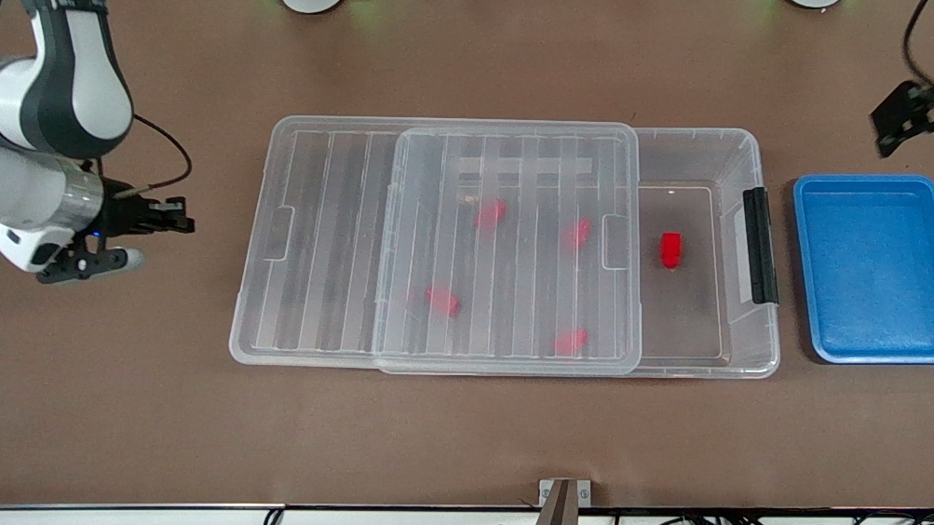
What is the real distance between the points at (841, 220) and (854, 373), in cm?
27.3
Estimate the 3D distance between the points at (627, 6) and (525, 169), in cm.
52.3
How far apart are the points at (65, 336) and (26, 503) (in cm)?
25.9
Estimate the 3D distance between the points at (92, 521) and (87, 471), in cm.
7.7
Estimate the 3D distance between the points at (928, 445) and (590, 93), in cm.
83.9
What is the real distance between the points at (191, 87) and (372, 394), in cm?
73.2
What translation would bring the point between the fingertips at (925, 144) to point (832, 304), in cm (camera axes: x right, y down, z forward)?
10.0, 24.2, 43.6
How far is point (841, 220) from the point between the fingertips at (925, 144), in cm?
52.3
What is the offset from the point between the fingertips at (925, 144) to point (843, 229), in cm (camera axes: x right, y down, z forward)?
14.3, 11.4, 49.0
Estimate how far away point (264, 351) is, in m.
0.861
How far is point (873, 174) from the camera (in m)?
1.136
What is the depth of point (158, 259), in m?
1.113
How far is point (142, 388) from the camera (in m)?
1.032
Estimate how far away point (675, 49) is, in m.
1.259
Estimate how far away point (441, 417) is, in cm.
101.3
